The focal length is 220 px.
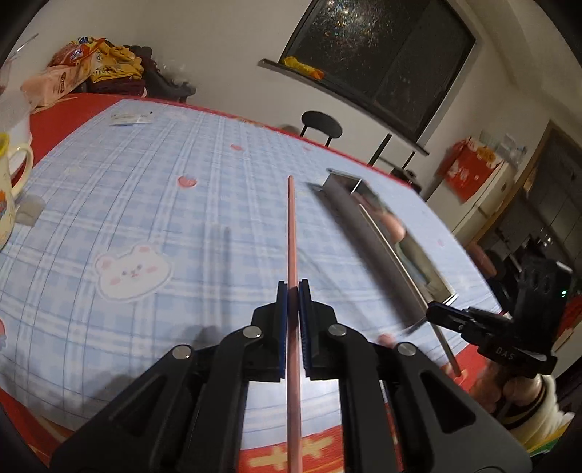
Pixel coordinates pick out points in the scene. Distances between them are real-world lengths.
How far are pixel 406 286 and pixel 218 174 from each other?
11.42 inches

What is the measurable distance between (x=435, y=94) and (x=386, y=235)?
1.997m

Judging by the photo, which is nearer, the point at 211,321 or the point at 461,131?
the point at 211,321

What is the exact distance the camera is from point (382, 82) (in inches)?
50.39

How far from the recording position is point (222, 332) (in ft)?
0.478

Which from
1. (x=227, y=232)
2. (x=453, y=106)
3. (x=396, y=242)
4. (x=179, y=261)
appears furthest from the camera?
(x=453, y=106)

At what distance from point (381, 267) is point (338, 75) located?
143.9 centimetres

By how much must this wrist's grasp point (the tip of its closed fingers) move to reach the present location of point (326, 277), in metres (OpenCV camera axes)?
(0.038, 0.012, 0.105)

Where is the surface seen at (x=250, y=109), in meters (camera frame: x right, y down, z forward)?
(-0.240, -0.724, 1.149)

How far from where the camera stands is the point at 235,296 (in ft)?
0.569

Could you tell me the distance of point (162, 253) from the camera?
16.7cm

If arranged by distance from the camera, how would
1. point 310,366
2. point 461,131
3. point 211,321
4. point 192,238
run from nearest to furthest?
point 310,366 → point 211,321 → point 192,238 → point 461,131

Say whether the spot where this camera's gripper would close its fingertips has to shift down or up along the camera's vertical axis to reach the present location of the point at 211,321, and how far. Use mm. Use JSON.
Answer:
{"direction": "down", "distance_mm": 29}

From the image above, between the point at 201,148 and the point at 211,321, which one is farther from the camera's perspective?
the point at 201,148

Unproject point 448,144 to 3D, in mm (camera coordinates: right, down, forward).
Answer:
(1502, -846, 1629)

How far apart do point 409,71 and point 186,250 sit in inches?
75.79

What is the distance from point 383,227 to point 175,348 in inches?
12.18

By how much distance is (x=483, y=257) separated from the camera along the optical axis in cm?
96.0

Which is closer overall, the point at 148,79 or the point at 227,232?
the point at 227,232

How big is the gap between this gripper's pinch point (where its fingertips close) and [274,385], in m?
0.072

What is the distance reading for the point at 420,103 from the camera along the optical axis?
1.449m

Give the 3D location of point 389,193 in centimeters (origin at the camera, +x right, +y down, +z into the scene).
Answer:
(29.0, -12.0, 60.9)

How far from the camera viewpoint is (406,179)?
4.591 ft

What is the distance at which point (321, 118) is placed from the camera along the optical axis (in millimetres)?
1121

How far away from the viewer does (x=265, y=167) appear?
0.366 m

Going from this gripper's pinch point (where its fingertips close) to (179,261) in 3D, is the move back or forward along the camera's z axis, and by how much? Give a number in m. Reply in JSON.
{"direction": "forward", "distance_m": 0.040}

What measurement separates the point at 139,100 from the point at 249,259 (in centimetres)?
51.7
